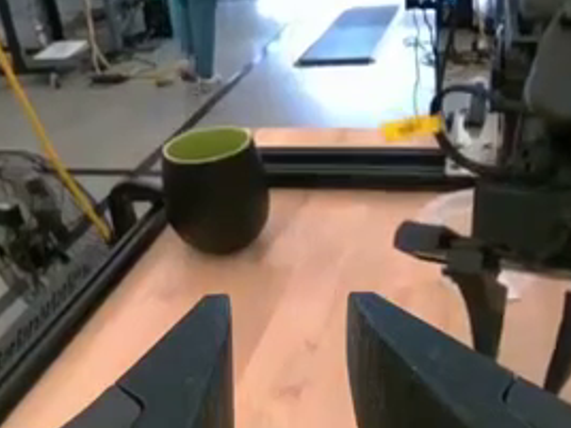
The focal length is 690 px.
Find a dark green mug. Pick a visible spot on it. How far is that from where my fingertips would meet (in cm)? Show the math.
Where the fingertips would meet: pixel (284, 315), depth ≈ 11.0 cm
Dark green mug: pixel (218, 199), depth ≈ 63.0 cm
Ahead = object depth − fingertip depth = 63.0 − 11.0 = 52.0 cm
Right of the fingertips ≈ -1.2 cm
Down from the fingertips ≈ -1.5 cm
Distance = √(ahead² + right² + down²) = √(52.0² + (-1.2)² + (-1.5)²) = 52.0 cm
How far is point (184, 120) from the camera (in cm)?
354.3
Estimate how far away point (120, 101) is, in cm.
399.0
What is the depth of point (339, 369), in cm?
50.1
